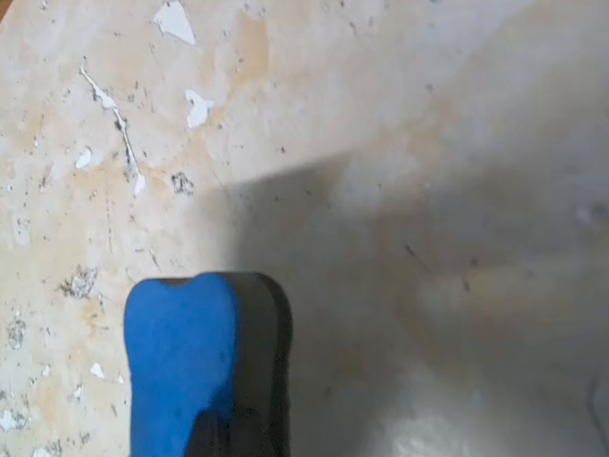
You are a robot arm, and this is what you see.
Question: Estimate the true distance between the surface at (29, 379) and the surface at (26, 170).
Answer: I get 86 mm.

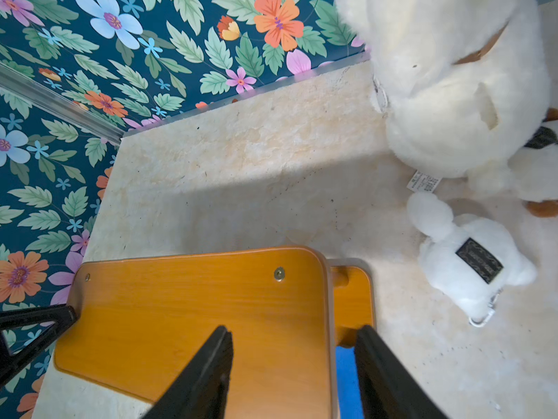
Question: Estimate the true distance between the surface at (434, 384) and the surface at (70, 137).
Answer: I get 879 mm.

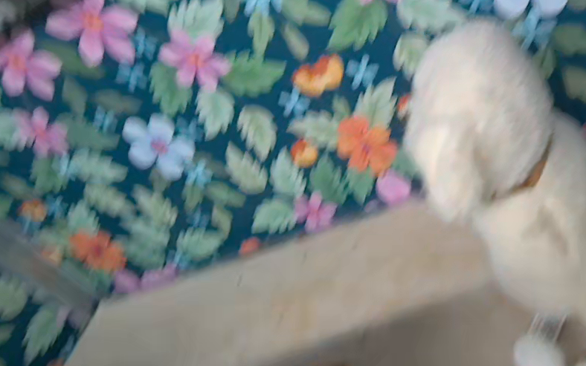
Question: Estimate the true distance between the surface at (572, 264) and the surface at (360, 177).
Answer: I get 335 mm.

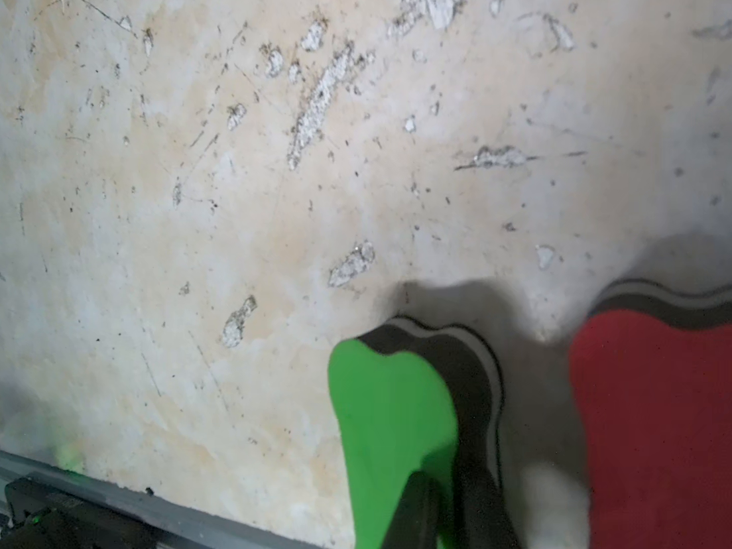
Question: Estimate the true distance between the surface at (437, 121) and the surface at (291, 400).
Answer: I get 101 mm.

